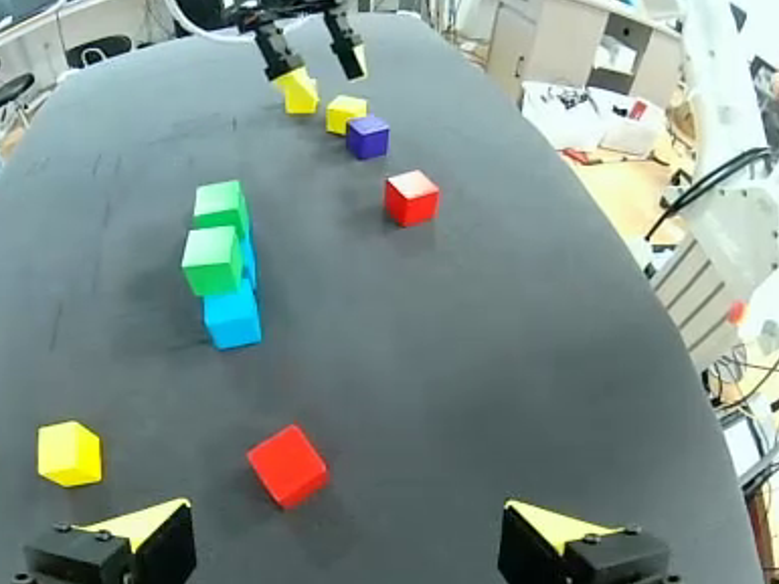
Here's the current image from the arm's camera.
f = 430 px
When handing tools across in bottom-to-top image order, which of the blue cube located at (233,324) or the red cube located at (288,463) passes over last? The blue cube.
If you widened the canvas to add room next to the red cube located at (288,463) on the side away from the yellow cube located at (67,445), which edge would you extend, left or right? Right.
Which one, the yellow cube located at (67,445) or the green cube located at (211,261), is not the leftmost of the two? The green cube.
